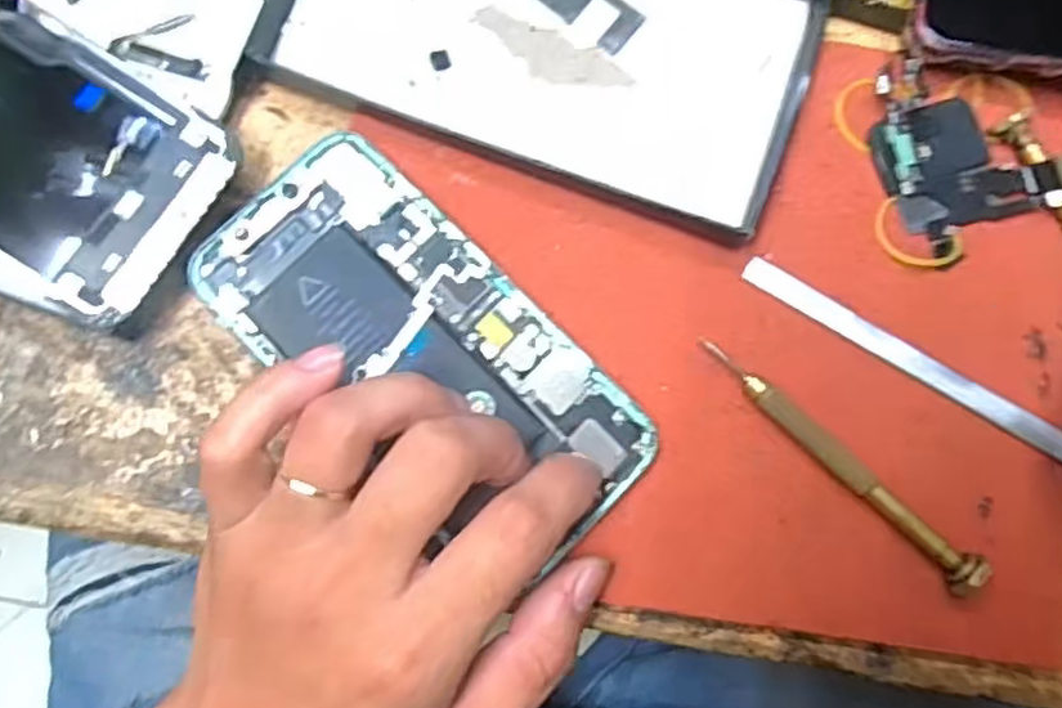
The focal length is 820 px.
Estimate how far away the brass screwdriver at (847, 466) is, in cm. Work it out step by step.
Edges: (709, 341), (974, 593)
True size across the view ≈ 11.6 cm
Size in the image = √((974 − 709)² + (593 − 341)²) = 366 px
Depth = focal length × true size ÷ size in the image = 820 × 11.6 ÷ 366 = 26.0 cm
